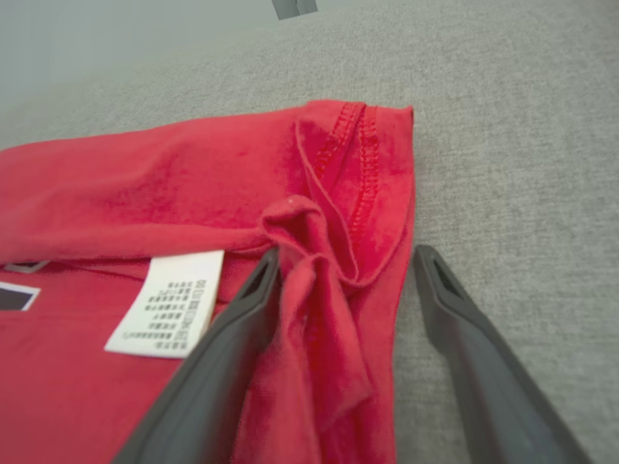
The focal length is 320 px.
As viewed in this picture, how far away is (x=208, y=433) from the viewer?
60 mm

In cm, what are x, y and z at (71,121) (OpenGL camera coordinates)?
(-18.1, 8.4, -25.4)

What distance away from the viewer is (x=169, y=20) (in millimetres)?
615

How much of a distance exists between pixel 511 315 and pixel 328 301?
4.8 centimetres

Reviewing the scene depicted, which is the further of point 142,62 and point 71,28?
point 71,28

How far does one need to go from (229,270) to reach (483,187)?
89 mm

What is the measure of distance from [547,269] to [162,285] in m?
0.12

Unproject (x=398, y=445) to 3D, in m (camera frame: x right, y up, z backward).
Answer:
(0.021, -0.050, -0.073)

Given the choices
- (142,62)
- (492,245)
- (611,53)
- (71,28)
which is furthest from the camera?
(71,28)

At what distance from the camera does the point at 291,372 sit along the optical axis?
8.2 centimetres

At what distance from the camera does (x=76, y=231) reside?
0.421 feet

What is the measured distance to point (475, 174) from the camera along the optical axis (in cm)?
10.5

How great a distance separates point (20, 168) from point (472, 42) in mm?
235

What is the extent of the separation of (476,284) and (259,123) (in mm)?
94

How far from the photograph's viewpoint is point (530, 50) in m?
0.14

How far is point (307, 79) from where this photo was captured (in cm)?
17.7

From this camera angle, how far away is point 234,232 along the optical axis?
110 millimetres

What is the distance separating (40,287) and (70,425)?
0.07 m

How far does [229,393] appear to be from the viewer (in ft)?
0.22

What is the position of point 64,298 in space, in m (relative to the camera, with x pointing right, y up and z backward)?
(-0.093, -0.026, -0.128)

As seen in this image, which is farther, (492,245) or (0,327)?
(0,327)

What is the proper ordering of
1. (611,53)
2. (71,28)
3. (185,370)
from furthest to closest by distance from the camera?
1. (71,28)
2. (611,53)
3. (185,370)

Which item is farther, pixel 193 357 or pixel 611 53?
pixel 611 53
